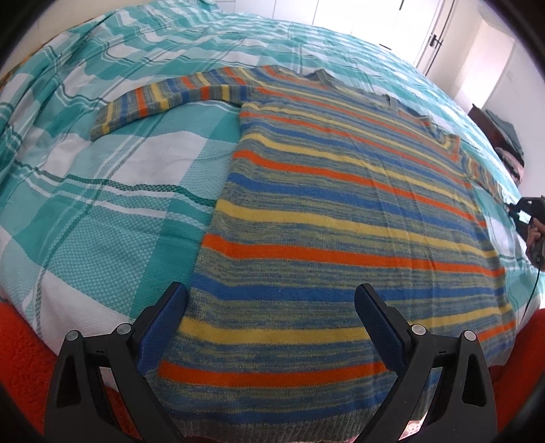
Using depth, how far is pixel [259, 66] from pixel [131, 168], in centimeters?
approx. 31.3 centimeters
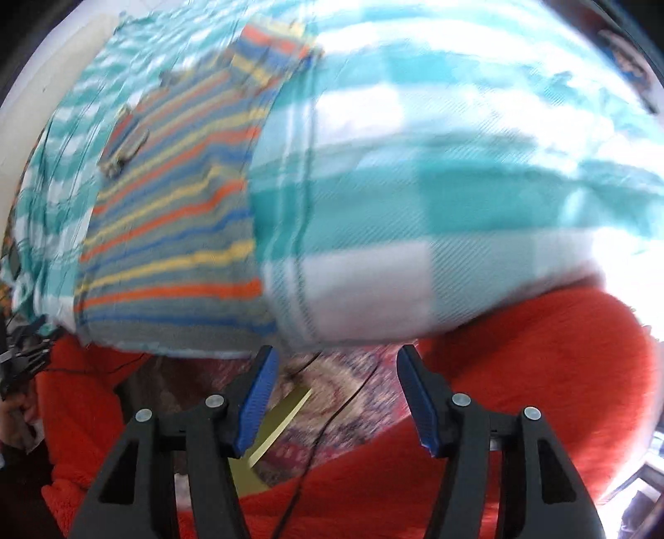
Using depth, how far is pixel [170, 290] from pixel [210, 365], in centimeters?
approx. 60.3 centimeters
